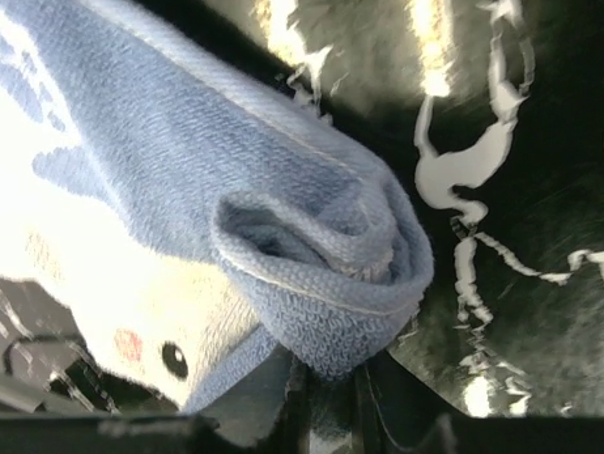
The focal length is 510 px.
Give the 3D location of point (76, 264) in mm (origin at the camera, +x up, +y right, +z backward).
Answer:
(-14, -80, -187)

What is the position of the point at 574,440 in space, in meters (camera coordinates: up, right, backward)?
(-0.014, 0.018, -0.031)

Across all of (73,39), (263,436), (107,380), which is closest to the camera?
(263,436)

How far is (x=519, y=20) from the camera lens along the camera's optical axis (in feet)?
0.294

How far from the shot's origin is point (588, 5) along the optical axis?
83mm

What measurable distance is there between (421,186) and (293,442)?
2.49 inches

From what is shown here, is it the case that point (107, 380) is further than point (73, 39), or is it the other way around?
point (107, 380)

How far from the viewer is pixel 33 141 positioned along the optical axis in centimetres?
16.3

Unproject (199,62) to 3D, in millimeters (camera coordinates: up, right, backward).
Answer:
(37, -23, -121)

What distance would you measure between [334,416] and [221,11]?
9.6cm

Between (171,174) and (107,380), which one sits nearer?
(171,174)

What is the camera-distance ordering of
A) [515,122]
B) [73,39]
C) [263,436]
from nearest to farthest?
1. [263,436]
2. [515,122]
3. [73,39]

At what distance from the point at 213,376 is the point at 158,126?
75 mm

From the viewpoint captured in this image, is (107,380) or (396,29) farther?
(107,380)

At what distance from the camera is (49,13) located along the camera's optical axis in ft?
0.424

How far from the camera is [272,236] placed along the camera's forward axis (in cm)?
10.9

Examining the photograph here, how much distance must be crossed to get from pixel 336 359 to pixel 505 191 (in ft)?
0.166

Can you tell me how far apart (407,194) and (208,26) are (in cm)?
6.2

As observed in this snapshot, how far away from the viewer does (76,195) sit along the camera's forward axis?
0.168 meters

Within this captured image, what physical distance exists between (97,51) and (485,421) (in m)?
0.127

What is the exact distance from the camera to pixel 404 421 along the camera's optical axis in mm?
72

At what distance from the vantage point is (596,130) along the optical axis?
0.092m

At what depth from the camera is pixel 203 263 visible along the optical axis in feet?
0.493
